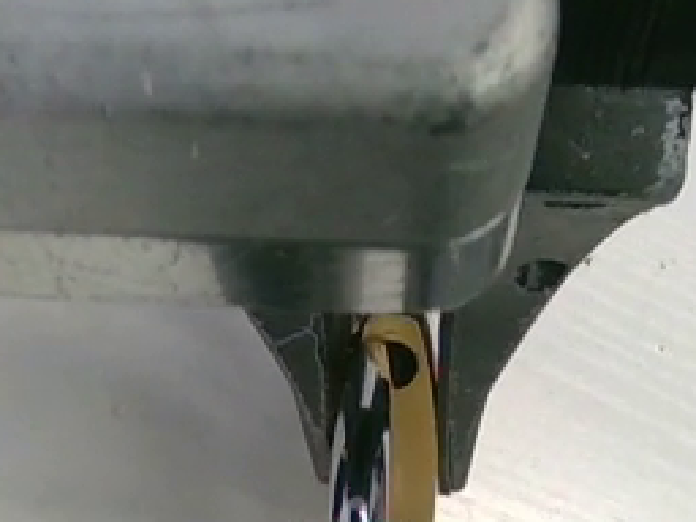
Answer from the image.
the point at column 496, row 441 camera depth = 25cm.
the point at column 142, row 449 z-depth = 24cm.
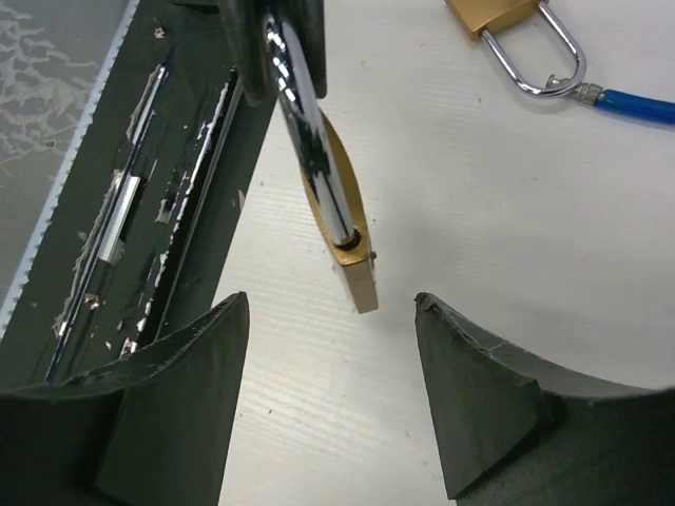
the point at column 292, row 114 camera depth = 9cm.
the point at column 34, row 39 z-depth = 38cm.
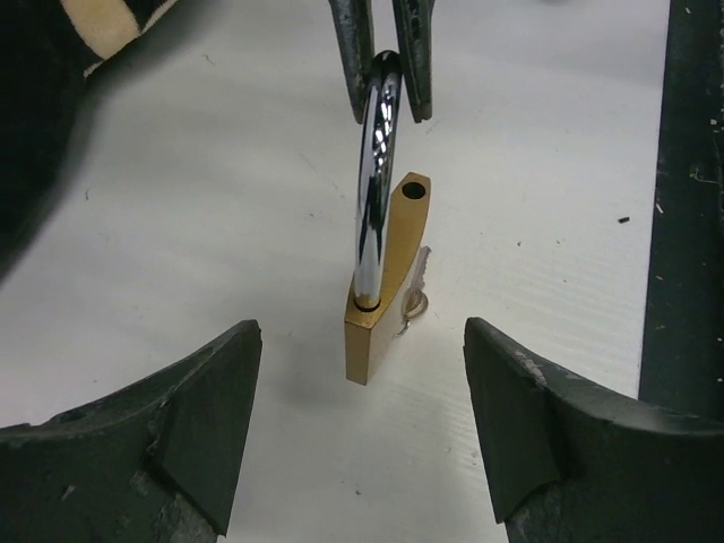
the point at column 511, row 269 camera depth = 22cm.
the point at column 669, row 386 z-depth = 20cm.
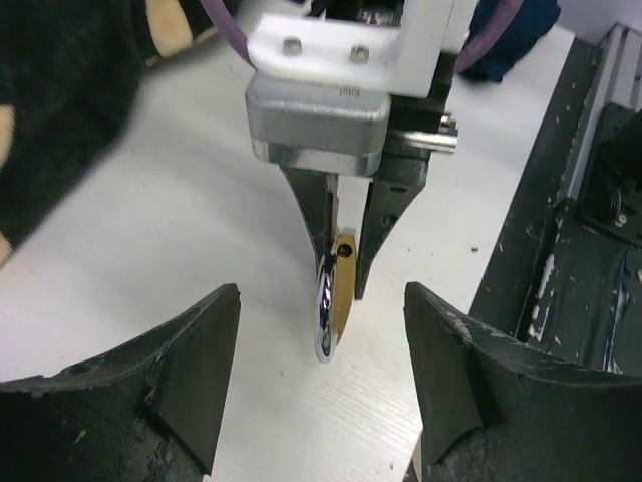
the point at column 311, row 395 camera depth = 25cm.
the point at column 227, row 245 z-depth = 30cm.
